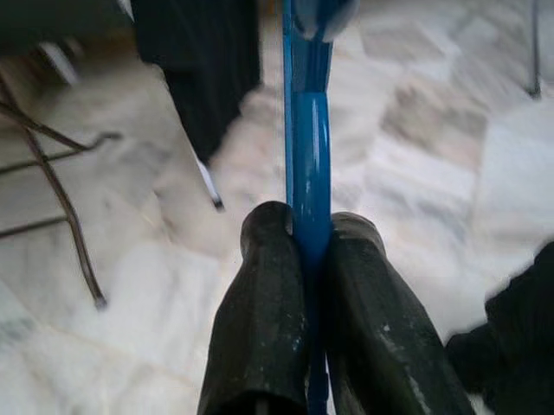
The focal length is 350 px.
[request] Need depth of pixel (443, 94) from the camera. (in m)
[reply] 1.177m
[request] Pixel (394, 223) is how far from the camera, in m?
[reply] 0.916m
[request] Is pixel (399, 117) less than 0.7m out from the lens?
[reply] no
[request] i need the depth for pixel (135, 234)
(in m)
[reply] 0.963m
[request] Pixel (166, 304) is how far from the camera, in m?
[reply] 0.851m
